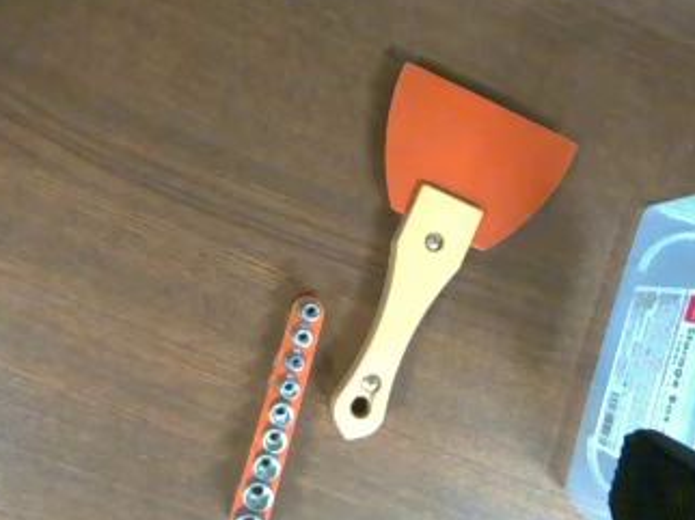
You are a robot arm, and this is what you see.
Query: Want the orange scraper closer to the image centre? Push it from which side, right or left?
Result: right
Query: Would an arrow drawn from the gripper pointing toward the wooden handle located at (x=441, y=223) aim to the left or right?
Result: right
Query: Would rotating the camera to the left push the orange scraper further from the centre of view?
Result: yes
